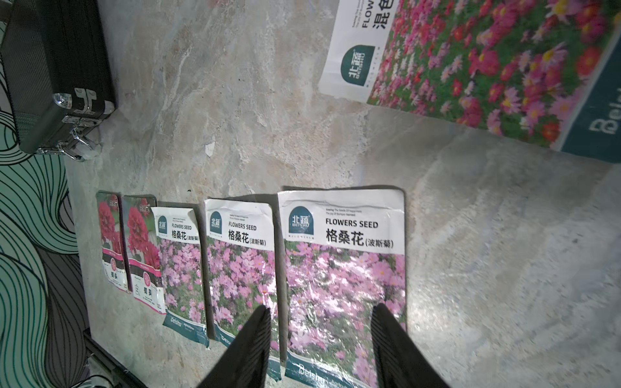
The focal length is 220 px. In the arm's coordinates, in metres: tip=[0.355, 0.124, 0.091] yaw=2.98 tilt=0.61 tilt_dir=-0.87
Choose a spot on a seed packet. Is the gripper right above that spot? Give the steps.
Seed packet: pixel (343, 235)
Spot straight below the gripper: (370, 252)
Error right in the picture: about -0.022 m
Error up in the picture: about 0.011 m
Picture right, in the arm's axes = (cos(yaw), sin(yaw)) = (cos(2.98), sin(2.98)) = (-0.987, 0.161)
Picture up, in the arm's axes = (-sin(yaw), cos(yaw)) = (-0.161, -0.987)
Move = error right * picture right + error up * picture up = -0.022 * (-0.987, 0.161) + 0.011 * (-0.161, -0.987) = (0.020, -0.014) m
New position = tip + move = (0.355, 0.124) + (0.020, -0.014) = (0.375, 0.110) m
Distance to move = sqrt(0.020^2 + (-0.014)^2) = 0.024 m
Lined up (within 0.02 m)? 0.024 >= 0.02, so no
